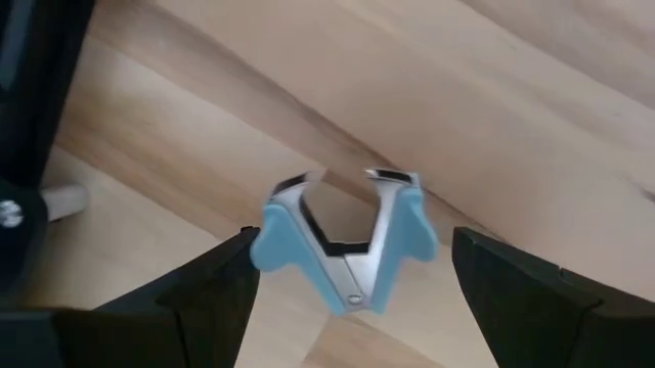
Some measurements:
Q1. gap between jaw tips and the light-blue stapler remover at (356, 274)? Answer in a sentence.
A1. Distance from the claw tips to the light-blue stapler remover at (356, 274) is estimated at 1.1 centimetres.

